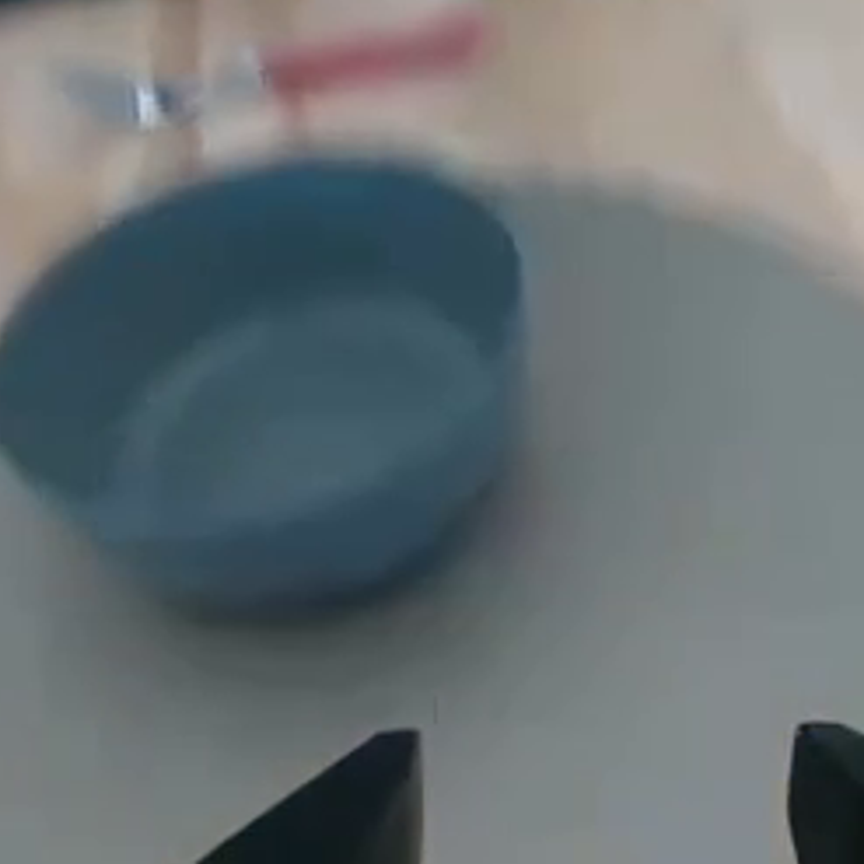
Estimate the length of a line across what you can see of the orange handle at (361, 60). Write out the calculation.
Real size ~ 10.4 cm
Edge pixels: (268, 79), (484, 35)
Apparent size = sqrt((484 - 268)**2 + (79 - 35)**2) = 220 px
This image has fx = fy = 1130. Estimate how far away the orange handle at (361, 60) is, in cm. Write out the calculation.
Depth = focal length * real size / apparent size = 1130 * 10.4 / 220 = 53.4 cm
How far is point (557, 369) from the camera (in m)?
0.384
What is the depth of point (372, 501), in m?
0.290
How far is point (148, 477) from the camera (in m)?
0.376
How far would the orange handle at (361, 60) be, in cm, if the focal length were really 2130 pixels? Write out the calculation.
Depth = focal length * real size / apparent size = 2130 * 10.4 / 220 = 100.7 cm
